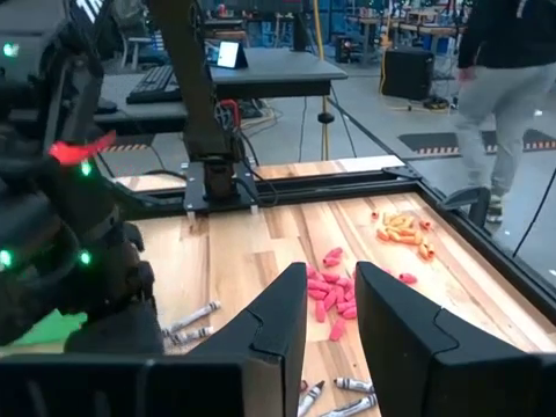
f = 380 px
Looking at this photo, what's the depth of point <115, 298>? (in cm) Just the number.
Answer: 28.9
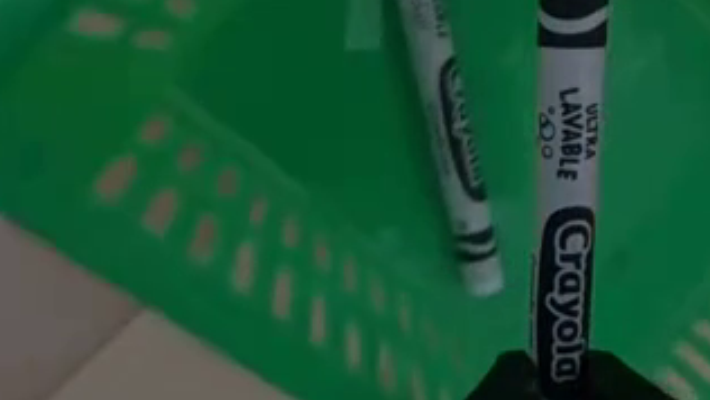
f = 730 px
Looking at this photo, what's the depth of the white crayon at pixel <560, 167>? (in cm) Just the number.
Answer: 8.4
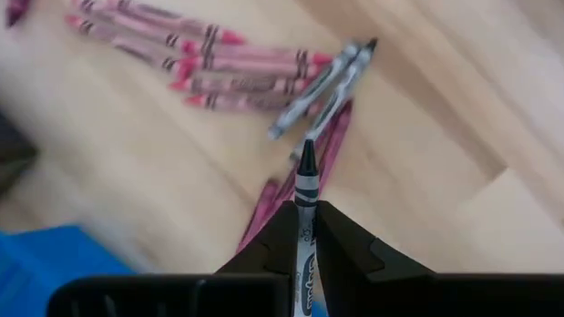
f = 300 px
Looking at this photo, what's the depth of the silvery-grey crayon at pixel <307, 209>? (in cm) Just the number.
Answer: 9.8
